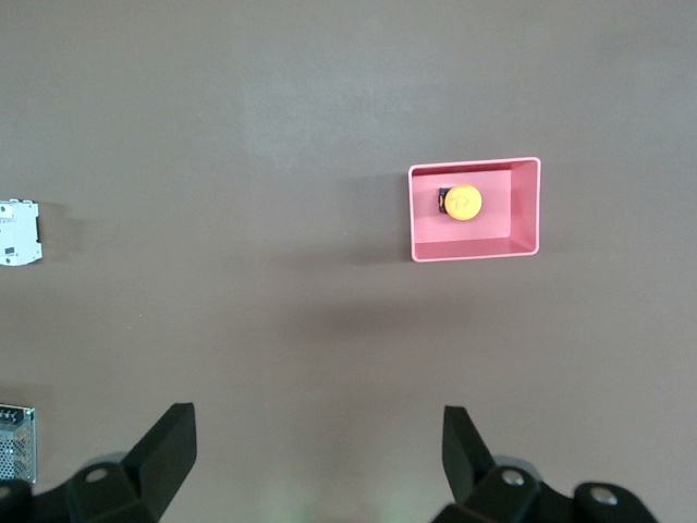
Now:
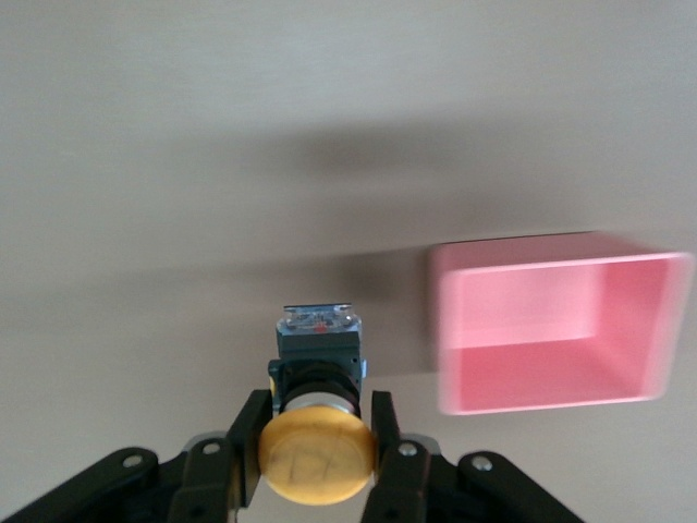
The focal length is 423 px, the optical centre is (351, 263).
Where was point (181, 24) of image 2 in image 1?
[267, 46]
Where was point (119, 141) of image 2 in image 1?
[227, 107]
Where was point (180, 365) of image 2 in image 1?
[246, 250]
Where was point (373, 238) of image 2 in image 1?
[367, 166]
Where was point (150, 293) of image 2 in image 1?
[234, 200]
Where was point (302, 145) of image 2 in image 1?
[327, 110]
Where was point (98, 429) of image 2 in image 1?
[189, 297]
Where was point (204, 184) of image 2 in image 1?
[271, 132]
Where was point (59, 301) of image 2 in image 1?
[179, 204]
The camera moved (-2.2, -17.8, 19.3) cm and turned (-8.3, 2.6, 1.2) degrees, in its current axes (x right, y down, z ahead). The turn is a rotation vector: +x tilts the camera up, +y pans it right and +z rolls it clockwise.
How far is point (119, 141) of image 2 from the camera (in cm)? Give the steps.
In image 1: (227, 107)
Lens distortion: small
With the camera's turn undone = (227, 107) rotated by (8.3, -2.6, -1.2) degrees = (192, 33)
Disparity in y = 33 - 141 = -108 px
Pixels from centre = 33 - 263 = -230 px
Depth = (focal length · move down - pixels from centre · move ahead) / disparity = (423 · (-17.8) - (-230) · 19.3) / (-108) = (-7529.4 - (-4439)) / (-108) = -3090.4 / (-108) = 28.6 cm
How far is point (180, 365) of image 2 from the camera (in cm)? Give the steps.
In image 1: (246, 250)
Lens distortion: small
With the camera's turn undone = (246, 250) rotated by (8.3, -2.6, -1.2) degrees = (223, 190)
Disparity in y = 190 - 365 = -175 px
Pixels from centre = 190 - 263 = -73 px
Depth = (focal length · move down - pixels from centre · move ahead) / disparity = (423 · (-17.8) - (-73) · 19.3) / (-175) = (-7529.4 - (-1408.9)) / (-175) = -6120.5 / (-175) = 35.0 cm
